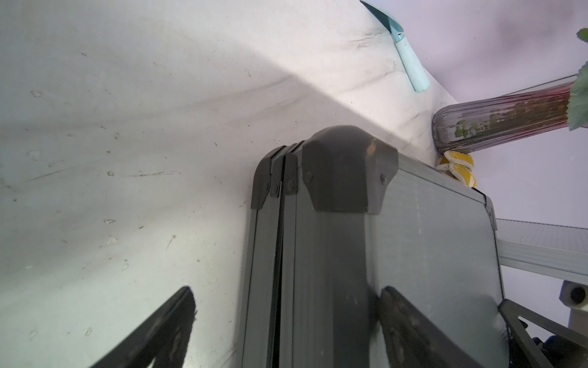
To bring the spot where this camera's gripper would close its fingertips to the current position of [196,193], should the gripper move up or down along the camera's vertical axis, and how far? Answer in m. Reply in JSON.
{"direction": "up", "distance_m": 0.042}

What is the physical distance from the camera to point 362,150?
100 mm

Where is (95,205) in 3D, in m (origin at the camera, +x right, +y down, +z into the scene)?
(-0.112, 0.013, 0.118)

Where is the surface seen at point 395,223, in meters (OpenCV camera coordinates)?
(0.061, 0.023, 0.119)

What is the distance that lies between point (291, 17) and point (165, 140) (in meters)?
0.181

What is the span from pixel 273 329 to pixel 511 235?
33.8 centimetres

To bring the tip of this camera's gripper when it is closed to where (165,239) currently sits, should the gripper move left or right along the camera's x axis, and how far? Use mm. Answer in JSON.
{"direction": "left", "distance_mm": 83}

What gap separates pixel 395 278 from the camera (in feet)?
0.357

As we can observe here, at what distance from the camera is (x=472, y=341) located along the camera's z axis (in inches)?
6.96

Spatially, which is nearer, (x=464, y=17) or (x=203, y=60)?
(x=203, y=60)

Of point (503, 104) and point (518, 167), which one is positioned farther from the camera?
point (518, 167)

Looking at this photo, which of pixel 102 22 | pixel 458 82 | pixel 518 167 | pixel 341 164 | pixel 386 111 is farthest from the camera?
pixel 518 167

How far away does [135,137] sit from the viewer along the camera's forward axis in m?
0.132

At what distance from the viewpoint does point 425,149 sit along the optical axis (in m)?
0.398

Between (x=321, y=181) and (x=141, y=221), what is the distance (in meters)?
0.116

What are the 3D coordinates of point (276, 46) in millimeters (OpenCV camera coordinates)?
(-13, -125, 204)

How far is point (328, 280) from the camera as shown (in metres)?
0.087

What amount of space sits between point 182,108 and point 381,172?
5.51 inches

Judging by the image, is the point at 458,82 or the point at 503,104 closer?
the point at 503,104

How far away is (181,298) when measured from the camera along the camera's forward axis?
86 mm

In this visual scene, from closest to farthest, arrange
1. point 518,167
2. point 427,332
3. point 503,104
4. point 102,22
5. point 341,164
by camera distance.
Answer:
point 427,332, point 341,164, point 102,22, point 503,104, point 518,167

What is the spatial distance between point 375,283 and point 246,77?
17.5 centimetres

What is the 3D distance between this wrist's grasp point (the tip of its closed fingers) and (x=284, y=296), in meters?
0.018

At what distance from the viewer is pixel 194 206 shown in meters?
0.149

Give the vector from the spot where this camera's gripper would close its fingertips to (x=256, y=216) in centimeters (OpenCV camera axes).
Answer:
(-2.6, -2.5, 6.3)

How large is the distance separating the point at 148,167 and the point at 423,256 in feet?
0.621

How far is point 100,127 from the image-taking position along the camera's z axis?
0.401ft
